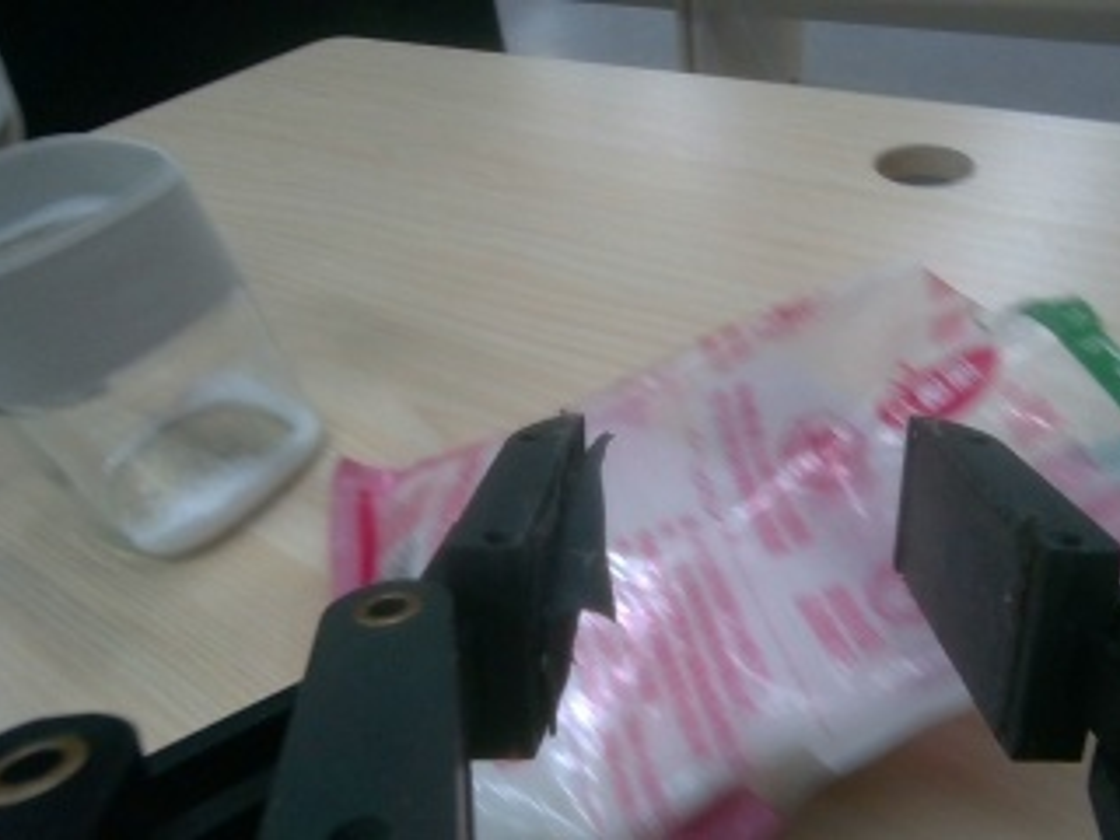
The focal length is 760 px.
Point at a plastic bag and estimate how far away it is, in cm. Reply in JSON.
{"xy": [764, 670], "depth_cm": 13.9}
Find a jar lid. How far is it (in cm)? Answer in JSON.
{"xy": [78, 253], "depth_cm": 17.9}
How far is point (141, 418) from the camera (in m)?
0.21
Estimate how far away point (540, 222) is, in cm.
38.0
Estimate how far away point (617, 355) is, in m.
0.30
